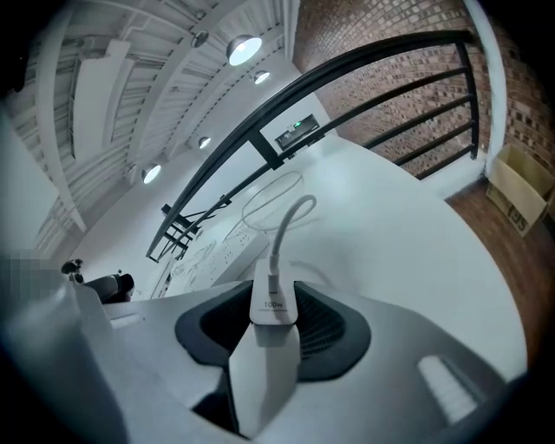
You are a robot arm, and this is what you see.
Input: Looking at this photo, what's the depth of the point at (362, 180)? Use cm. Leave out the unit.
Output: 16.3
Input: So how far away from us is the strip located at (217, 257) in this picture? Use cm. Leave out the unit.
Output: 24.3
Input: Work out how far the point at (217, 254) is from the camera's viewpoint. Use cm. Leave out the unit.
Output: 25.2
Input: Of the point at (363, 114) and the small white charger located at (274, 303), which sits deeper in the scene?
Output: point at (363, 114)
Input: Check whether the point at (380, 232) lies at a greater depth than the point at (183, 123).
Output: no
